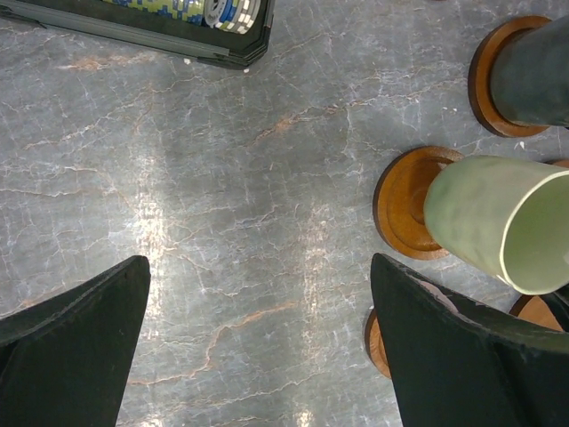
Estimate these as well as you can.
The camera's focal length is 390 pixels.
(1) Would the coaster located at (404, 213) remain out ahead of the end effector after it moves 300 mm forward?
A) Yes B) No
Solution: B)
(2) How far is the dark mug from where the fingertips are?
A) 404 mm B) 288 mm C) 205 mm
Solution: B)
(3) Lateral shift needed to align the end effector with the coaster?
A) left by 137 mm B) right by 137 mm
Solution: B)
